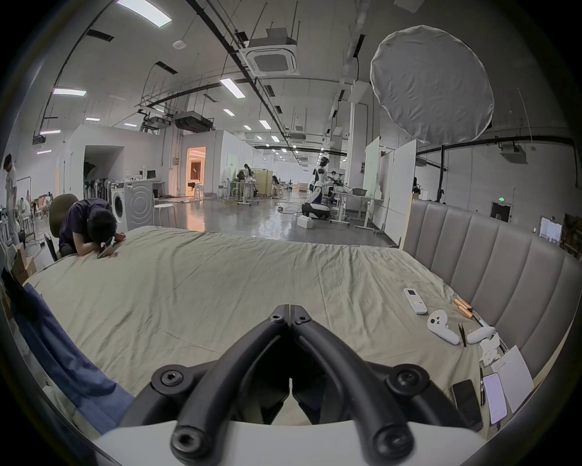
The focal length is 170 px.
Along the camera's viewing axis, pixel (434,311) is 416 millimetres out.
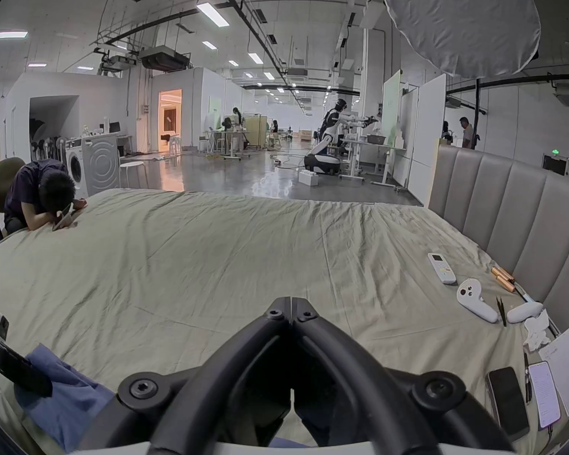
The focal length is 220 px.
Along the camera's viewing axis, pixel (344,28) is 4318 millimetres out.
